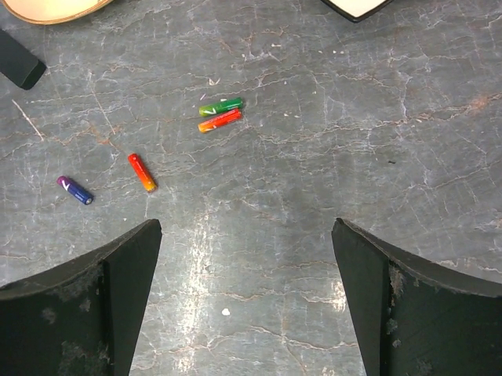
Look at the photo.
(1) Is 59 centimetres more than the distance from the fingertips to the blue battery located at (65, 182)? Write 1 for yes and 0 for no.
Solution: 1
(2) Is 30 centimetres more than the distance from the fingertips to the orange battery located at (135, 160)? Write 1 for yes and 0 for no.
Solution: 1
